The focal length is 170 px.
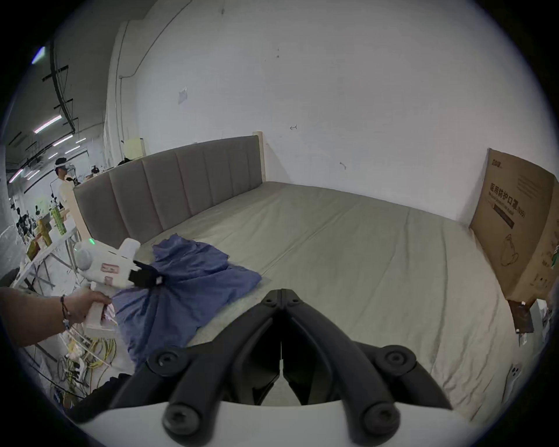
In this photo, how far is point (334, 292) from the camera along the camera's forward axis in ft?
1.200

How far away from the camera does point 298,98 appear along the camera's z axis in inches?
33.13

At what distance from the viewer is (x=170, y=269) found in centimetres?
41.6

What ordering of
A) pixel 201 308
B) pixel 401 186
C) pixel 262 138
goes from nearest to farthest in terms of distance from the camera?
pixel 201 308 → pixel 401 186 → pixel 262 138

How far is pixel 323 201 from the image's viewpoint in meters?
0.850

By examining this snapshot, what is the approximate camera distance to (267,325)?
0.074 m

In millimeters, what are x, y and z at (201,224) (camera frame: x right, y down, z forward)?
(-354, 3, 697)

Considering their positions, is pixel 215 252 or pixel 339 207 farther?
pixel 339 207

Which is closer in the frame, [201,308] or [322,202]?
[201,308]

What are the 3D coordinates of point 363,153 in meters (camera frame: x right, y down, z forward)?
(0.483, -0.404, 0.814)

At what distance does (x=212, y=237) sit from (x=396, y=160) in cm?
99.6

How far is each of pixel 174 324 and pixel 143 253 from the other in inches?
16.24

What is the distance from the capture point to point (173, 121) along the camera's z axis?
5.302ft

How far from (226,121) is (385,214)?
1.383 meters

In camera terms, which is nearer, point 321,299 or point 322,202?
point 321,299

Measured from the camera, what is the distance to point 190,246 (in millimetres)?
524

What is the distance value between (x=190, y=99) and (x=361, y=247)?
2.065 m

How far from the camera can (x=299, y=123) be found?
36.63 inches

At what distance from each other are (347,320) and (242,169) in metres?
0.982

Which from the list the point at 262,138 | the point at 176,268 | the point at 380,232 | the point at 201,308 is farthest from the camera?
the point at 262,138

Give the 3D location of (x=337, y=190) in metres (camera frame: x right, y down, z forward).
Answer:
(0.370, -0.216, 1.008)

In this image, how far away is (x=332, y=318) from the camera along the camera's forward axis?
305 millimetres

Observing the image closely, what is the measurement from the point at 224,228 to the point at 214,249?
0.161 meters
